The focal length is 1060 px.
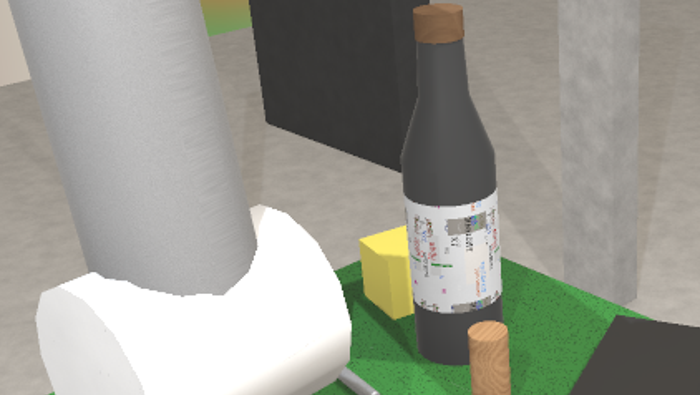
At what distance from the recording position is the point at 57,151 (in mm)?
496

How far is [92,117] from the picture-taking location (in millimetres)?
473

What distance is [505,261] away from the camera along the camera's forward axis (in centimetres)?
82.8

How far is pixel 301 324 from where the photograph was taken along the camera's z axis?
1.710ft

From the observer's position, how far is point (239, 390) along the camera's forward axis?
1.646 feet

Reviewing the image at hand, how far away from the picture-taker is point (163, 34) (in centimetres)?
47.2

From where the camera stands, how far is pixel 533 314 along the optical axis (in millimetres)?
746

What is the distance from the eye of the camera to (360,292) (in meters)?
0.805

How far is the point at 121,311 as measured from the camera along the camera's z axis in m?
0.484
